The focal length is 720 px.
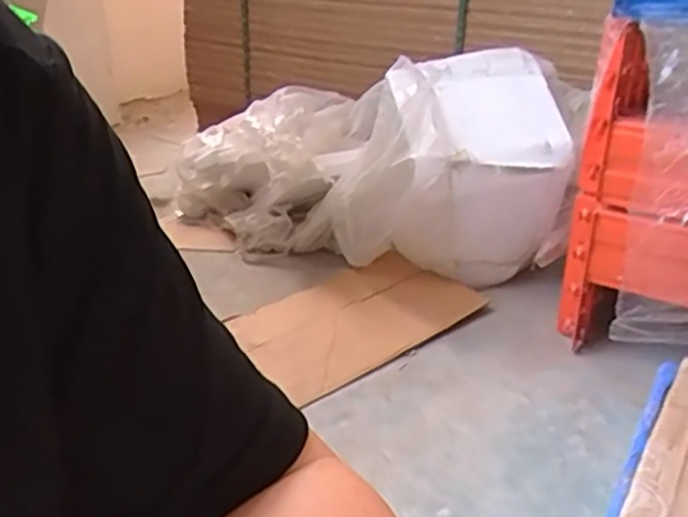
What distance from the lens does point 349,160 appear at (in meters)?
1.47

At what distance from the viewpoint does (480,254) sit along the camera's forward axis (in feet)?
4.85

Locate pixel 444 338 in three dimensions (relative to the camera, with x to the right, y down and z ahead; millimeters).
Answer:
(186, 148, 1339)

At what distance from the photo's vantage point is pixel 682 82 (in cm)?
98.9

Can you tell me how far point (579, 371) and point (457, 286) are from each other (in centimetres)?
30.5

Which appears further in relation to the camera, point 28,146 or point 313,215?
point 313,215

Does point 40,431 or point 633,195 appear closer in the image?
point 40,431

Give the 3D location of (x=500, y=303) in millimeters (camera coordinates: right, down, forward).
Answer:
(311, 90, 1437)

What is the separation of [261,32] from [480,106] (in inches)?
28.59

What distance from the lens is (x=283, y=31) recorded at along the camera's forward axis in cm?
187.0

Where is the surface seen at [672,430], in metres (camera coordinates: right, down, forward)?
(0.409, 0.215, 0.903)

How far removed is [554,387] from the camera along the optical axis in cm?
124.0

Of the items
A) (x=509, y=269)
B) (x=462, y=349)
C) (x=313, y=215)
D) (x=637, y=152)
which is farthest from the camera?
(x=313, y=215)

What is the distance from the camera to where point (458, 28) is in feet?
5.26

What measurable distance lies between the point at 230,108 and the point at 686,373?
141.8 cm

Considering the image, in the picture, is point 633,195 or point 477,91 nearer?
point 633,195

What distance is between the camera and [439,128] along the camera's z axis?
1.34m

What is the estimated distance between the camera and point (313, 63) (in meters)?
1.86

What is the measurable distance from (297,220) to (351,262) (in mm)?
174

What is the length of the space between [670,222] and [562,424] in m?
0.35

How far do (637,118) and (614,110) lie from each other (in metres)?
0.05

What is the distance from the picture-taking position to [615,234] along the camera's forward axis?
3.765 ft

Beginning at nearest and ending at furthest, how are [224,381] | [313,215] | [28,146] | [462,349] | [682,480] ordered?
[28,146]
[224,381]
[682,480]
[462,349]
[313,215]
